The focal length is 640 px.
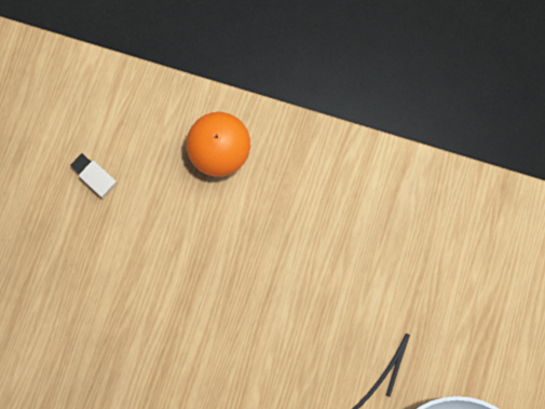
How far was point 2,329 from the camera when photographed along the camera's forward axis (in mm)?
622

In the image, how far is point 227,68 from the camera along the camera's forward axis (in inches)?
64.17

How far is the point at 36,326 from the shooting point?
0.624m

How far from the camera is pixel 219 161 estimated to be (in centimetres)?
60.1

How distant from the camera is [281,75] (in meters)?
1.632

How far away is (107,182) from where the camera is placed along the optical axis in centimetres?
63.3

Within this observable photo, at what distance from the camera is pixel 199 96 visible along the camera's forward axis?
0.661 meters

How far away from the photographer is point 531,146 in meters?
1.629

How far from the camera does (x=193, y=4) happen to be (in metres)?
1.650
